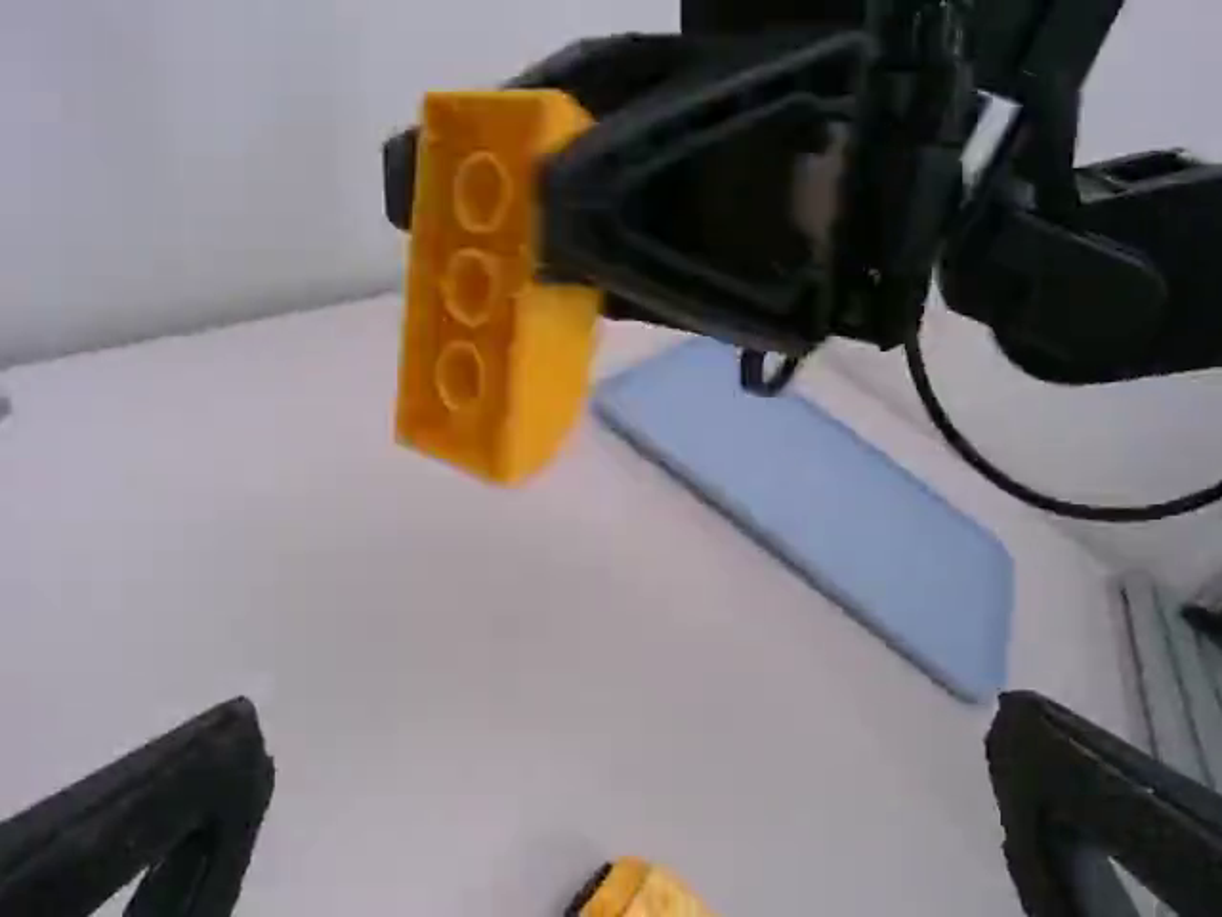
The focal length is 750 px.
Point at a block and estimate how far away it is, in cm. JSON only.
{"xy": [463, 287], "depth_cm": 11.8}
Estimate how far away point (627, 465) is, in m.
0.560
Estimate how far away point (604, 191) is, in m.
0.113
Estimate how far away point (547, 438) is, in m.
0.130
